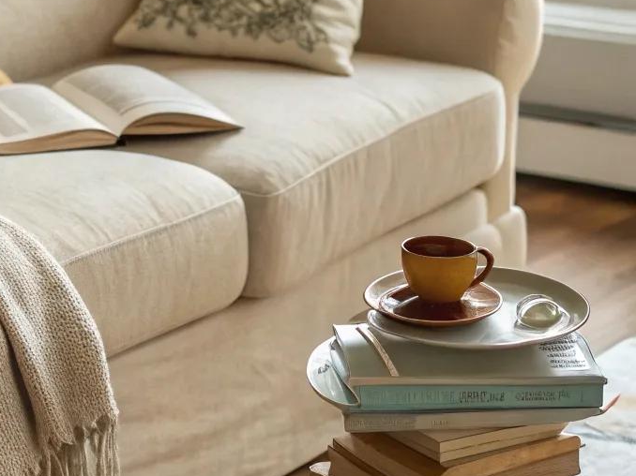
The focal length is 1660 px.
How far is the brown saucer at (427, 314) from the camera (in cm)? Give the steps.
Edges: (364, 291), (500, 307)
True span ≈ 15.1 cm
Span in the image = √((500 − 364)² + (307 − 291)²) = 137 px
Distance = focal length × true span / span in the image = 1660 × 15.1 / 137 = 183.0 cm
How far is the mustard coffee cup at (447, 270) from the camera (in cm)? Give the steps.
Edges: (401, 263), (493, 263)
True span ≈ 10.1 cm
Span in the image = 493 − 401 = 92 px
Distance = focal length × true span / span in the image = 1660 × 10.1 / 92 = 182.2 cm
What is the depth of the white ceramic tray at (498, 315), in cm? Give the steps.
Edges: (370, 316), (588, 303)
True span ≈ 23.7 cm
Span in the image = √((588 − 370)² + (316 − 303)²) = 218 px
Distance = focal length × true span / span in the image = 1660 × 23.7 / 218 = 180.5 cm
